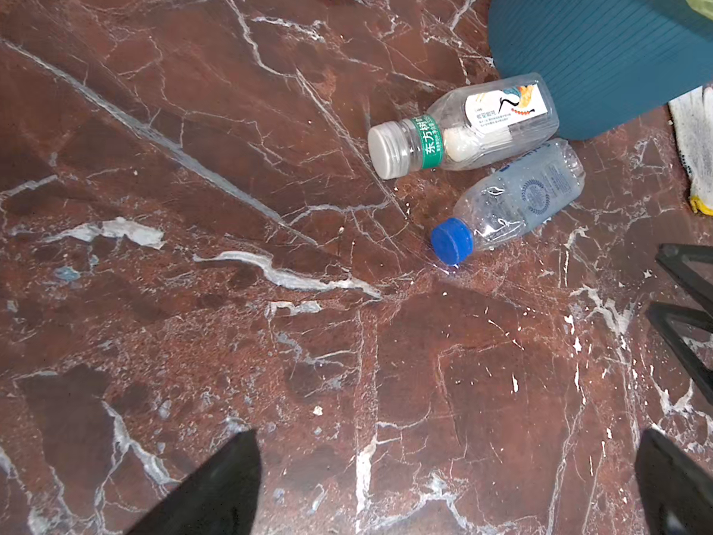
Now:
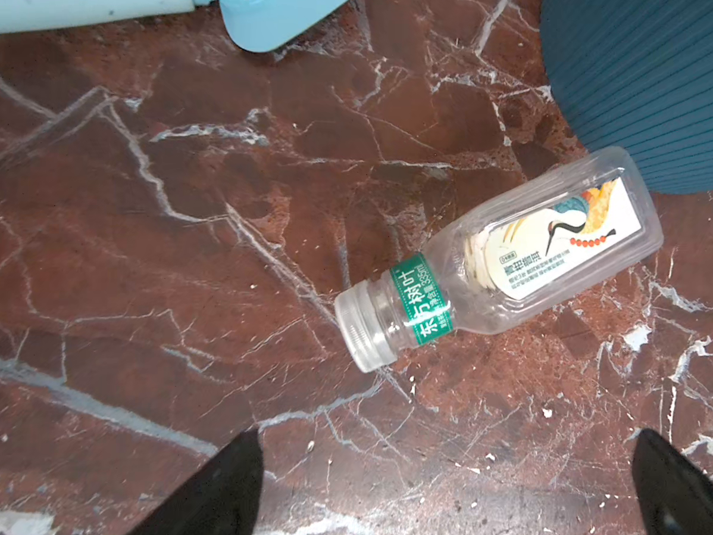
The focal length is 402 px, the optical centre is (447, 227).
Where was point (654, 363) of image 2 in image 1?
[555, 233]
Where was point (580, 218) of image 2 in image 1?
[516, 99]
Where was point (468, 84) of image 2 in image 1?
[445, 43]
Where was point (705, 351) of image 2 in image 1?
[585, 234]
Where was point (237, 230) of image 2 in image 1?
[302, 86]
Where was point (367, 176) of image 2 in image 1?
[384, 77]
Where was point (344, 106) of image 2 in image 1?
[372, 35]
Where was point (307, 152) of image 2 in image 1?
[348, 54]
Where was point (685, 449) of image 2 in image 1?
[575, 291]
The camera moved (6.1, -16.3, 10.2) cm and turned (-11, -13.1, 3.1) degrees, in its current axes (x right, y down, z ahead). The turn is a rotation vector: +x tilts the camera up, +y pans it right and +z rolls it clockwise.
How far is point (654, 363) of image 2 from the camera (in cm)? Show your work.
Same point in image 1: (555, 233)
Lens distortion: small, but non-square pixels can throw off triangulation
Estimated depth ≈ 26.8 cm
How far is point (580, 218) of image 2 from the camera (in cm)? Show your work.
Same point in image 1: (516, 99)
Lens distortion: small, but non-square pixels can throw off triangulation
Estimated depth ≈ 19.0 cm
